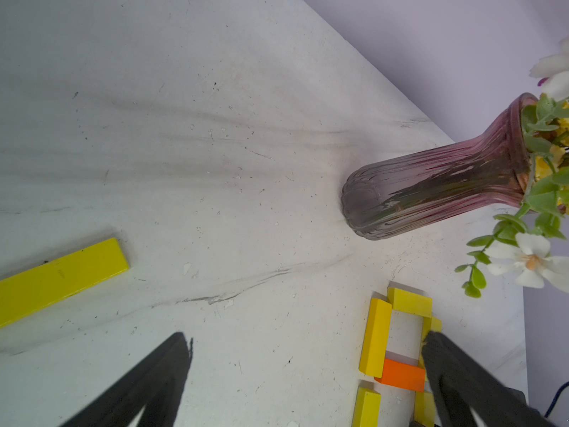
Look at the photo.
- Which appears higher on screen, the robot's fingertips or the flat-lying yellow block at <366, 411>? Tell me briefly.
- In the picture, the robot's fingertips appear higher than the flat-lying yellow block at <366, 411>.
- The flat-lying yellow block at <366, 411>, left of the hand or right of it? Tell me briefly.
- Right, as far as I can tell.
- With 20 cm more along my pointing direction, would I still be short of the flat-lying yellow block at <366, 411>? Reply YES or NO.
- NO.
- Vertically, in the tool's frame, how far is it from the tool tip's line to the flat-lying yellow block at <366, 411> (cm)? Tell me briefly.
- 26.2 cm down in the tool frame.
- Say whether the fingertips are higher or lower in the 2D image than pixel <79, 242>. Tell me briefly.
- In the 2D image, the fingertips appear lower than pixel <79, 242>.
